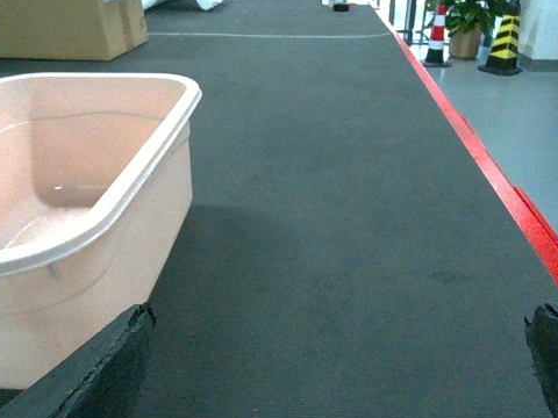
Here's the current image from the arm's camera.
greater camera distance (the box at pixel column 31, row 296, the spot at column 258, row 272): The spot at column 258, row 272.
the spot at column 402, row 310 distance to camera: 40.6 cm.
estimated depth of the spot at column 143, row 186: 34.6 cm.
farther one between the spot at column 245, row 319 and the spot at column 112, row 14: The spot at column 112, row 14.
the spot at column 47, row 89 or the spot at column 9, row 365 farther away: The spot at column 47, row 89.
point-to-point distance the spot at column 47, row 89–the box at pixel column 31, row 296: 32.9 cm.
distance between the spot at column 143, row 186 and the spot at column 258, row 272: 15.8 cm.
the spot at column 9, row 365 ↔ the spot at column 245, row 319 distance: 17.5 cm.
